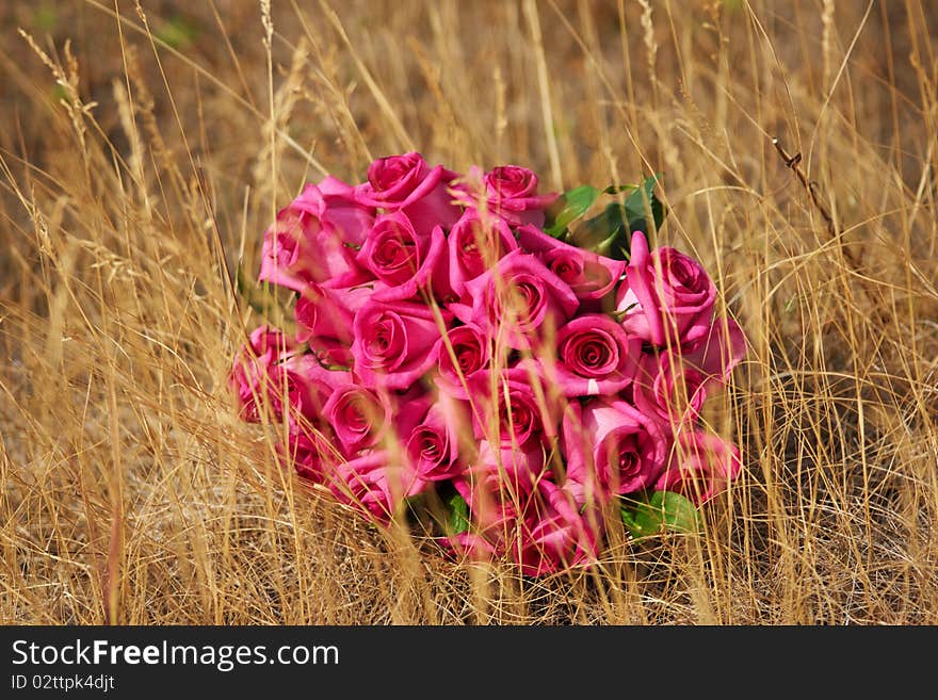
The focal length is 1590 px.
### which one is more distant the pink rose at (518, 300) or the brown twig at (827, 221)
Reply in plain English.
Probably the brown twig.

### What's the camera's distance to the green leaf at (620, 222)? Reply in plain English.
31.4 in.

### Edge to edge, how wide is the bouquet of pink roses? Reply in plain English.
Approximately 9.3 in.

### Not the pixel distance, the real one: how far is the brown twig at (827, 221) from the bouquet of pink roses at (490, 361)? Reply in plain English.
Approximately 10.0 in.

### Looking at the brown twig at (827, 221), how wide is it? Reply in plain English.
I'd estimate 0.2 in.

